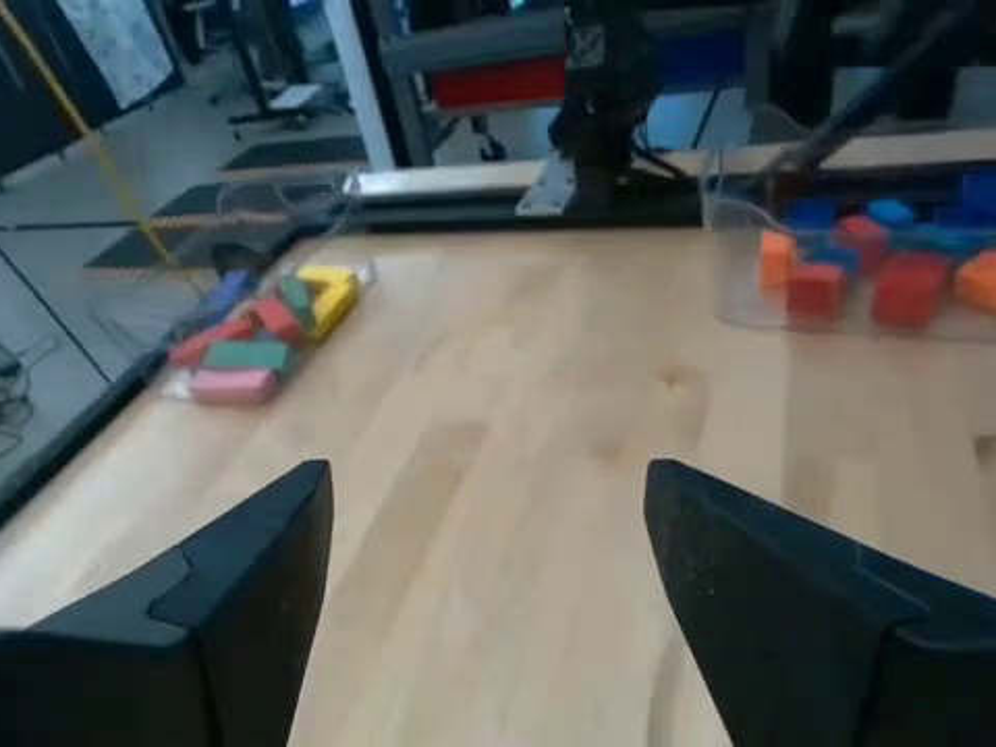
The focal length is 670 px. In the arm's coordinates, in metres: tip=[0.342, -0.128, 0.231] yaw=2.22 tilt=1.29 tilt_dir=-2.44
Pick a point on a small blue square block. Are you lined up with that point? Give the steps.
Small blue square block: pixel (833, 256)
Where the gripper would land, going straight down: below the image
Offset right in the image ≈ 0.234 m
Offset up in the image ≈ 0.325 m
Image right, in the arm's axes = (cos(yaw), sin(yaw)) = (cos(2.22), sin(2.22)) = (-0.605, 0.797)
Image up, in the arm's axes = (-sin(yaw), cos(yaw)) = (-0.797, -0.605)
Move = offset right × image right + offset up × image up = 0.234 × (-0.605, 0.797) + 0.325 × (-0.797, -0.605) = (-0.401, -0.010) m
New position = tip + move = (0.342, -0.128) + (-0.401, -0.010) = (-0.059, -0.138) m
Distance to move = √((-0.401)² + (-0.010)²) = 0.401 m
Lined up (within 0.02 m)? 0.401 ≥ 0.02, so no
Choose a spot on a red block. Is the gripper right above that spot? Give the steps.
Red block: pixel (814, 301)
Where the gripper would land, going straight down: below the image
Offset right in the image ≈ 0.229 m
Offset up in the image ≈ 0.328 m
Image right, in the arm's axes = (cos(yaw), sin(yaw)) = (cos(2.22), sin(2.22)) = (-0.605, 0.797)
Image up, in the arm's axes = (-sin(yaw), cos(yaw)) = (-0.797, -0.605)
Move = offset right × image right + offset up × image up = 0.229 × (-0.605, 0.797) + 0.328 × (-0.797, -0.605) = (-0.400, -0.016) m
New position = tip + move = (0.342, -0.128) + (-0.400, -0.016) = (-0.058, -0.144) m
Distance to move = √((-0.400)² + (-0.016)²) = 0.400 m
Lined up (within 0.02 m)? 0.400 ≥ 0.02, so no
